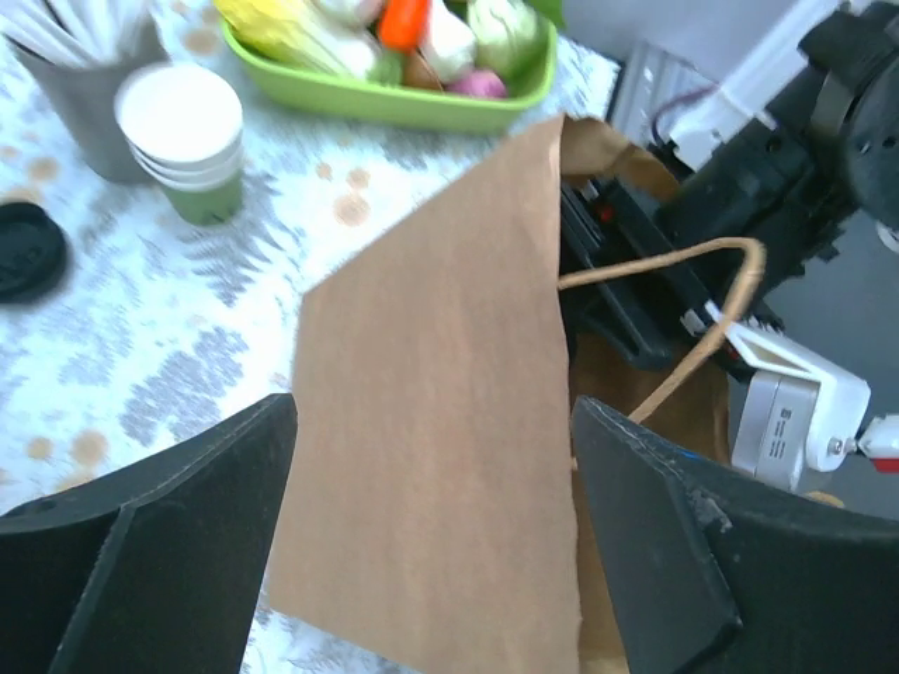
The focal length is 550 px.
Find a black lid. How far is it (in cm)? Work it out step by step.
Location: (33, 242)
Edges: (33, 205), (33, 298)
Span in pixels = 298 - 205 = 93 px
Actual span ~ 8.5 cm
Distance = focal length * actual span / span in pixels = 550 * 8.5 / 93 = 50.3 cm
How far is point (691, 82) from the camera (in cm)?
76.0
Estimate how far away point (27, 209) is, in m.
0.488
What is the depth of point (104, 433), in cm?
47.7
